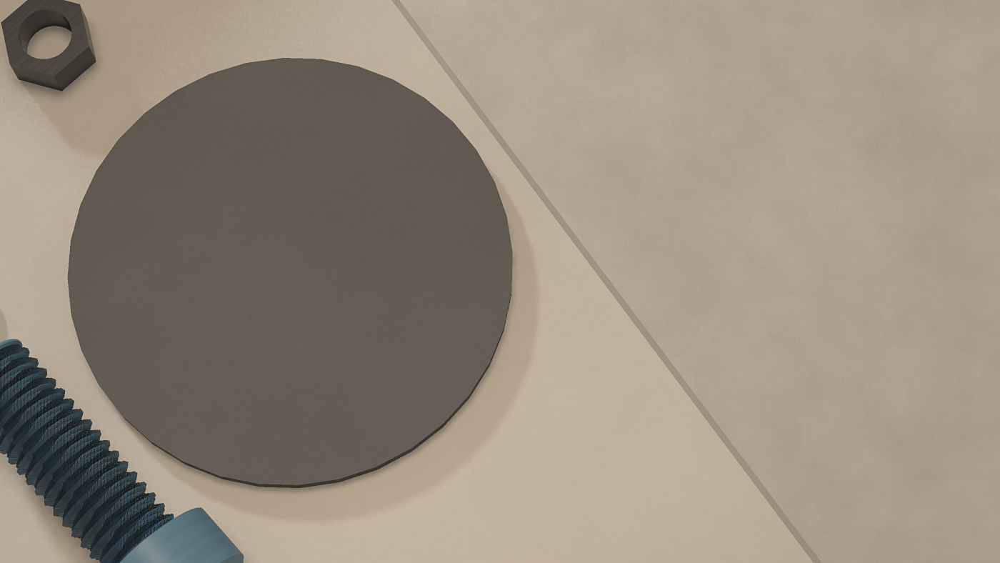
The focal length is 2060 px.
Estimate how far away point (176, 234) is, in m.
0.487
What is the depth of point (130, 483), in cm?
45.6
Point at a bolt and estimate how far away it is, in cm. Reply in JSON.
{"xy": [92, 476], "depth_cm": 45.2}
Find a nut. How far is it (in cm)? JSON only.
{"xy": [58, 65], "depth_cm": 49.1}
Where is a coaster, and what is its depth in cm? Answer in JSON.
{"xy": [290, 272], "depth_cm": 48.4}
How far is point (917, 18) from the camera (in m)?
1.178
